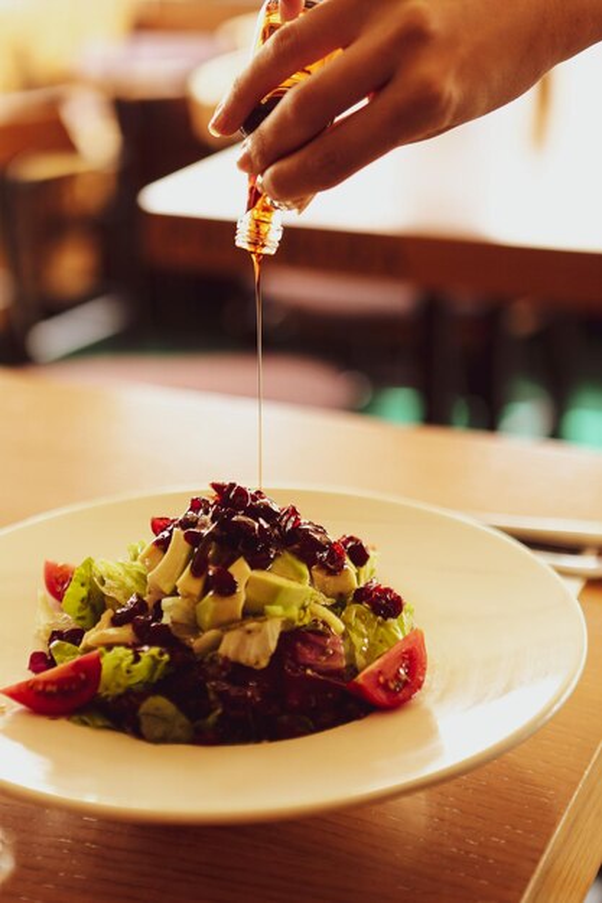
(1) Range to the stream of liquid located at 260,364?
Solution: around 0.927 metres
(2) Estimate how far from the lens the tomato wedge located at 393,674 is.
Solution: around 0.856 metres
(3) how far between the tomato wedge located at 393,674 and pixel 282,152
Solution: around 0.236 metres
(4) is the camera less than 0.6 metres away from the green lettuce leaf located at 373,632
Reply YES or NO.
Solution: NO
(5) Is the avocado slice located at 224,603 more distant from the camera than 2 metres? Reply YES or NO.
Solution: NO
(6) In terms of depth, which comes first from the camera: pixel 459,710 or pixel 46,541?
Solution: pixel 459,710
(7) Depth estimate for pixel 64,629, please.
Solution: around 0.910 metres
